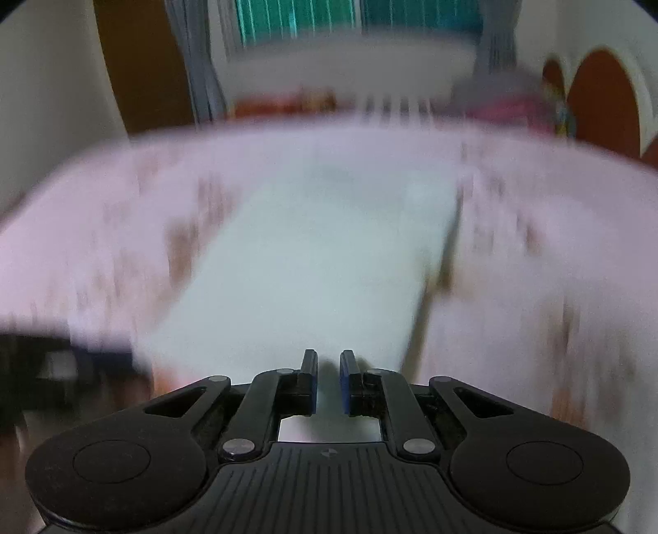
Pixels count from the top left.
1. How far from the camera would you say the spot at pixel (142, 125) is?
Estimated at 76.4 in.
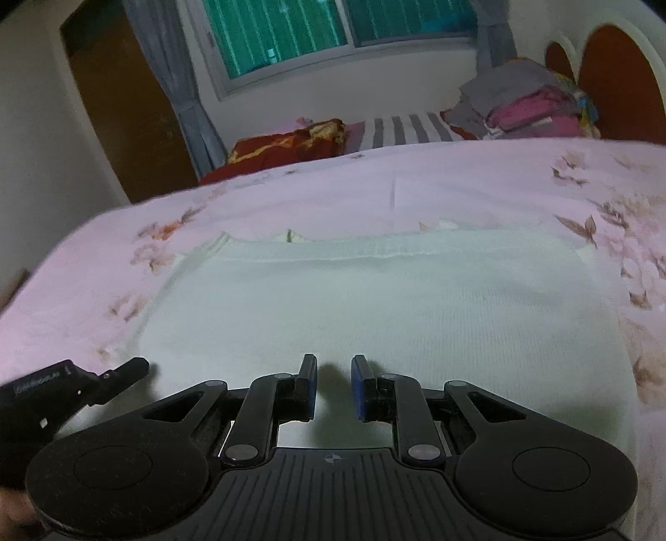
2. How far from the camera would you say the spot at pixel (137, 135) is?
Estimated at 68.1 in.
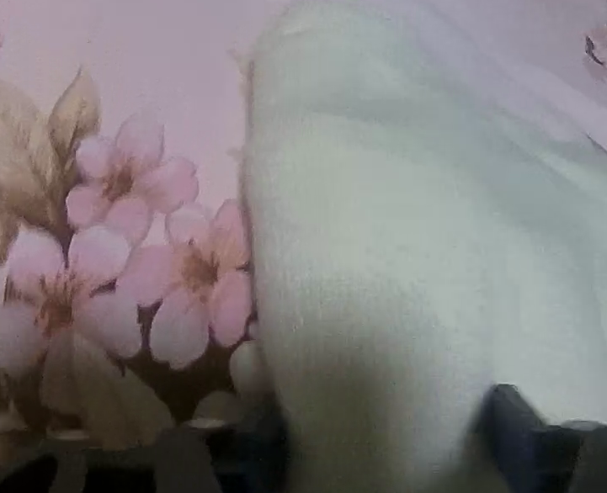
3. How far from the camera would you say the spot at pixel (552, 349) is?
Estimated at 6.6 in.
